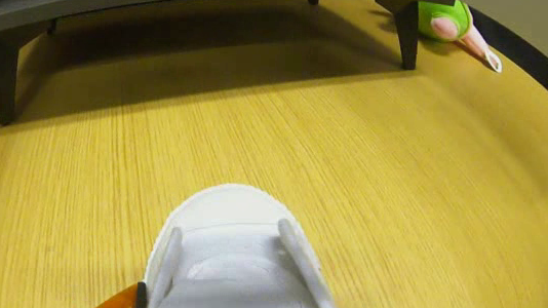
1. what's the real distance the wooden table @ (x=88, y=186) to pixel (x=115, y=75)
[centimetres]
16.3 cm
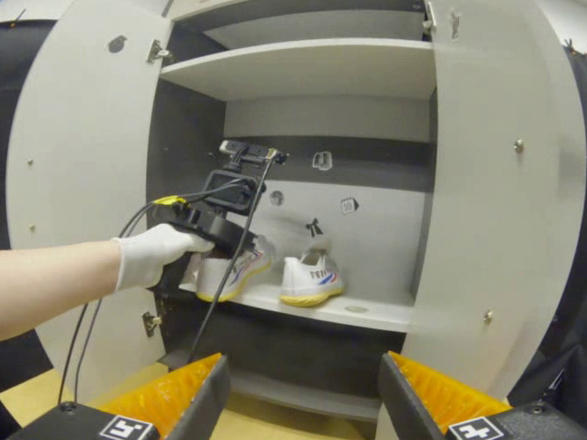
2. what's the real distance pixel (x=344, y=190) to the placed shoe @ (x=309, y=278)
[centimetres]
29.1 cm
